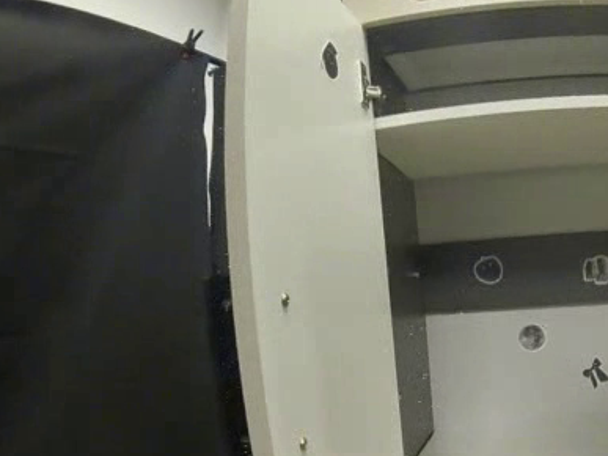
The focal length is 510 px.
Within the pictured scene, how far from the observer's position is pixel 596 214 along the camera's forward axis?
582mm

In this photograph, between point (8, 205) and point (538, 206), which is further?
point (8, 205)

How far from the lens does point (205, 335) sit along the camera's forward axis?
3.381 feet

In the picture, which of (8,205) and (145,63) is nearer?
(8,205)

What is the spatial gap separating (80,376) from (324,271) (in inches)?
26.17

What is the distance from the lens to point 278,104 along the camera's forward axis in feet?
1.05

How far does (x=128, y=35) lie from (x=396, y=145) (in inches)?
31.05

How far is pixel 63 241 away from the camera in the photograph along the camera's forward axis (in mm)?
837

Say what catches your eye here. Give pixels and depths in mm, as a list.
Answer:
- shoe cabinet (558,137): 507 mm

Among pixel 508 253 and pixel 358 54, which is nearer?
pixel 358 54

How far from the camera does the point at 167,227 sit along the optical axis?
3.339ft

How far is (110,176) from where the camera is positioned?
936 millimetres

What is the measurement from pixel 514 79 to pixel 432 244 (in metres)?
0.32

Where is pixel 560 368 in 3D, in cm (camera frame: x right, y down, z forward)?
(33.1, 19.6, 56.3)

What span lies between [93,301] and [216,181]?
42.7cm

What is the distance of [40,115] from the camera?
834 mm

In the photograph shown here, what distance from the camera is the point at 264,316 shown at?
0.26 meters

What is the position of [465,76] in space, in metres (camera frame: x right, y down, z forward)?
(0.219, -0.262, 0.681)
